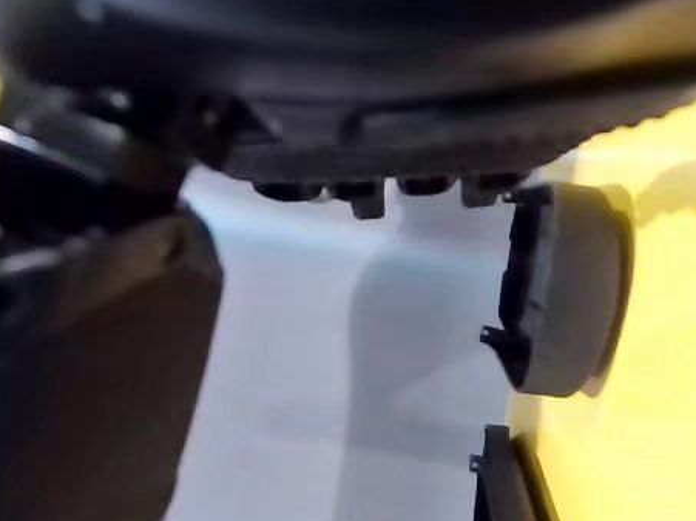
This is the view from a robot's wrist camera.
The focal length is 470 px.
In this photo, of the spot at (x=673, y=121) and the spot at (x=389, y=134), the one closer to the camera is the spot at (x=389, y=134).
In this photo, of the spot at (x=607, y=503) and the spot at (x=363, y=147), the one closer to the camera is the spot at (x=363, y=147).
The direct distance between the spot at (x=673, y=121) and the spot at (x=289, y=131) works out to 243mm.
